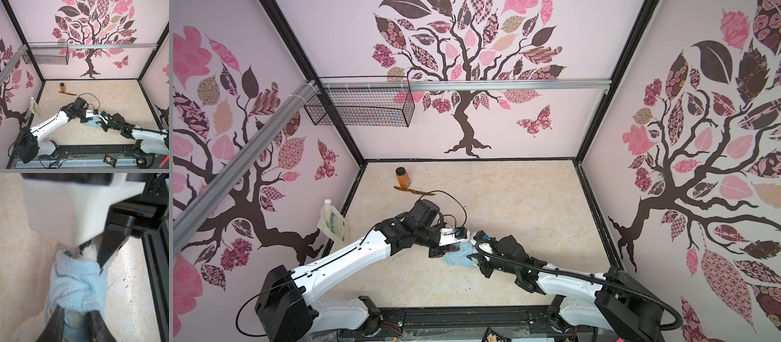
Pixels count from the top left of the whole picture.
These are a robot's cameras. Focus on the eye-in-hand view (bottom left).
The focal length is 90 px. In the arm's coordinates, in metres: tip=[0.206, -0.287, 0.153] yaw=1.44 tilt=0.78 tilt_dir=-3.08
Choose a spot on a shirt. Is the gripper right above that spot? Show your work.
Shirt: at (76, 284)
Where the gripper would land: (74, 308)
Error right in the image ≈ 0.002 m
Error up in the image ≈ 0.021 m
Image right, in the arm's axes = (cos(yaw), sin(yaw)) = (cos(1.44), sin(1.44)) = (0.130, 0.991)
Image up, in the arm's axes = (-sin(yaw), cos(yaw)) = (-0.991, 0.130)
Move = error right · image right + error up · image up = 0.002 · (0.130, 0.991) + 0.021 · (-0.991, 0.130) = (-0.021, 0.005) m
New position = tip + move = (0.206, -0.287) + (-0.021, 0.005) = (0.185, -0.282) m
Length of the move = √((-0.021)² + 0.005²) = 0.022 m
Lined up (within 0.02 m)? 0.022 ≥ 0.02, so no
